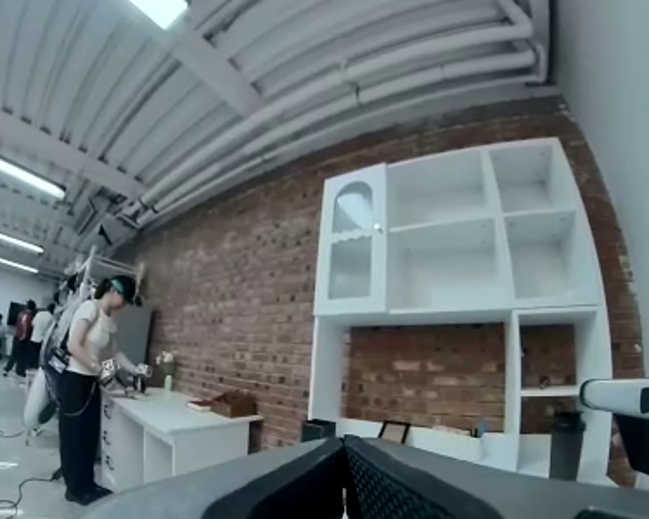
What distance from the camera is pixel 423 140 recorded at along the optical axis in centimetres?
144.0

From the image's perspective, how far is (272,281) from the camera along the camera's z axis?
1612mm

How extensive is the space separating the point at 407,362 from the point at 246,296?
1.111m

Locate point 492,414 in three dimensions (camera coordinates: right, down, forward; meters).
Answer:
(0.650, 0.572, 0.780)

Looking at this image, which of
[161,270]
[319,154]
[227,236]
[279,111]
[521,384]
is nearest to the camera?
[521,384]

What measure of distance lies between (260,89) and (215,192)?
1041 mm

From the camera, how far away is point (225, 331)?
1681mm

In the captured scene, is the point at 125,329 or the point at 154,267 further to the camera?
the point at 154,267

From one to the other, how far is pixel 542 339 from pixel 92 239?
4464 mm

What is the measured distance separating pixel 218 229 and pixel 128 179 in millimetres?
1508

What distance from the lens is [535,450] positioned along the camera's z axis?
0.582 m

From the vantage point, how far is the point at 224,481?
0.061 m

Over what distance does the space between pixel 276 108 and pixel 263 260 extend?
3.147 feet

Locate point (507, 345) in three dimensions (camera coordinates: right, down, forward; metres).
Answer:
(0.627, 0.272, 0.744)

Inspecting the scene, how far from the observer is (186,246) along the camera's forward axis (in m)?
2.383

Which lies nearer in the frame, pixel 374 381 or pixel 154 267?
pixel 374 381

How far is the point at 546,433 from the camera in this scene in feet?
2.084

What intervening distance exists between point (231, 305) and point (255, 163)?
107.5 cm

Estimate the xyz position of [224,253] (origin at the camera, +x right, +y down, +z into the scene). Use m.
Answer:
(-0.779, -0.061, 1.988)

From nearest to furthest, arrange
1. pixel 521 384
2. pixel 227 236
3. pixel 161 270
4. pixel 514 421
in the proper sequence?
pixel 514 421 → pixel 521 384 → pixel 227 236 → pixel 161 270

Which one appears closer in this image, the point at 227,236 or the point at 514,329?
the point at 514,329

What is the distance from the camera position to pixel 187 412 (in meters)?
1.175

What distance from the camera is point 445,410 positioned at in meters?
0.873
